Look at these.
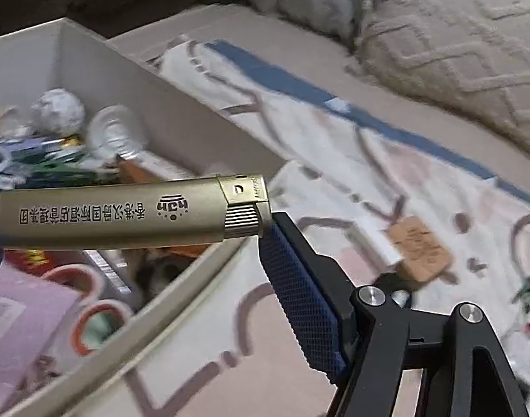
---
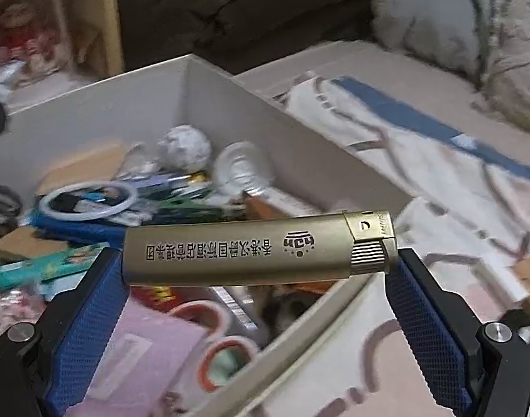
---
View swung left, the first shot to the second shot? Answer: yes
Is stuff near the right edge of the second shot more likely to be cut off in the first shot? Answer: no
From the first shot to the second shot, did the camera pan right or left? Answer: left
